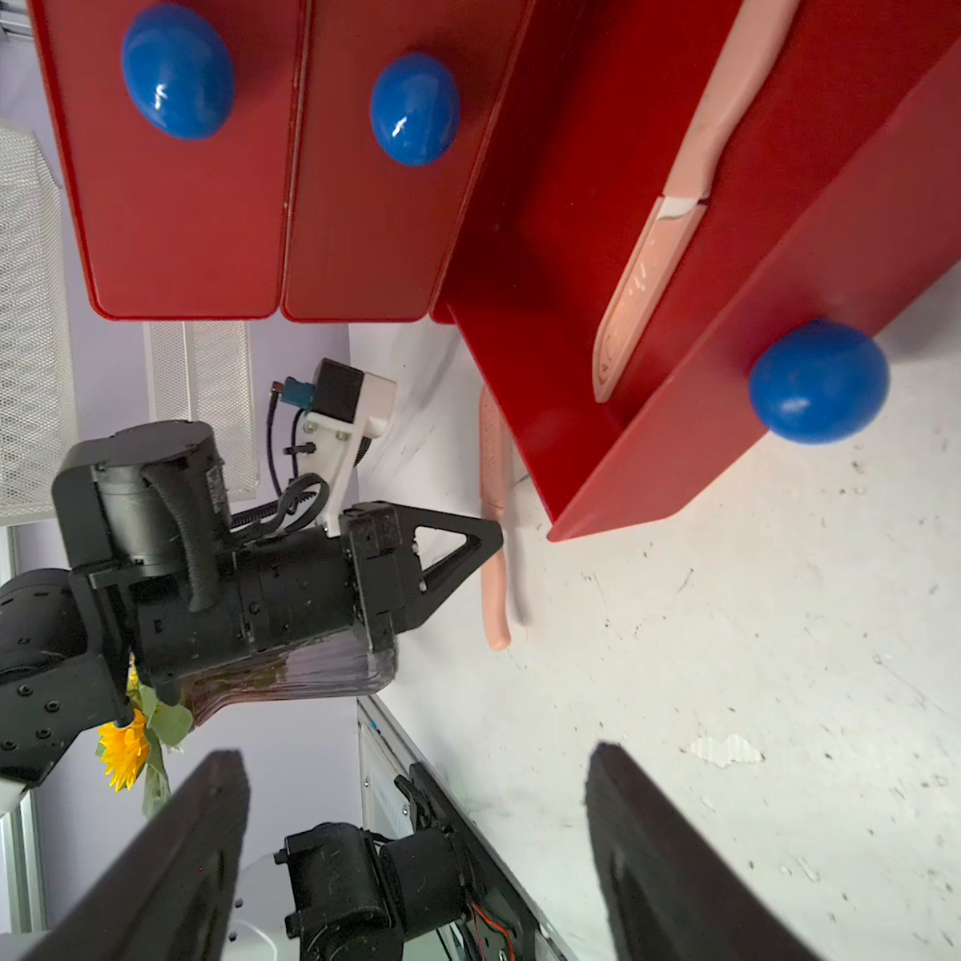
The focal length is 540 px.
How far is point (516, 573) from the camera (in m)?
0.35
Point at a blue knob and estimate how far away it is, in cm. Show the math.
Position in the image: (179, 71)
Edge pixels: (127, 89), (229, 56)
Size in pixels = √((229 - 127)² + (89 - 56)²) = 107 px
Physical size ≈ 3.0 cm
Distance = focal length · physical size / size in pixels = 540 · 3.0 / 107 = 15.1 cm
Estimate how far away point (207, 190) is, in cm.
19.3
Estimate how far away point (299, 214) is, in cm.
21.0
